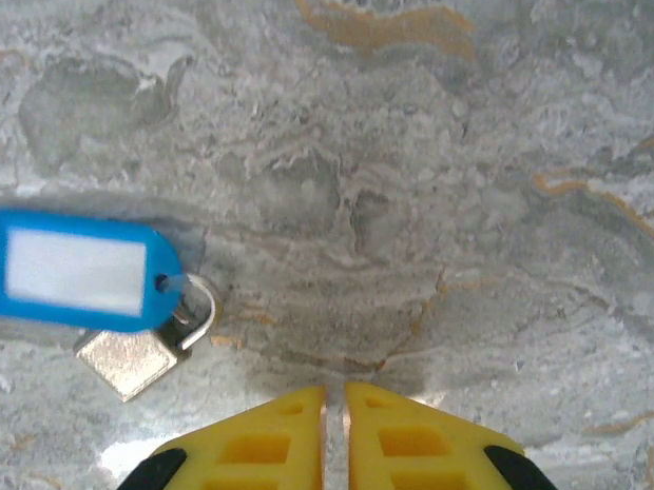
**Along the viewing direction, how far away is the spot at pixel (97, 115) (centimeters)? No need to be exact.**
8

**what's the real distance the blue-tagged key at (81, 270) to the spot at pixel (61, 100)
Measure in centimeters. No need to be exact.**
3

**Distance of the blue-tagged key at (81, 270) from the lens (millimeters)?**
86

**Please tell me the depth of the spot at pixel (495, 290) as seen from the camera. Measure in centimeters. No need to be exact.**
9

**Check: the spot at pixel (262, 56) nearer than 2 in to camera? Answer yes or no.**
no

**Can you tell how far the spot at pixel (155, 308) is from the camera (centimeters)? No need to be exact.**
9

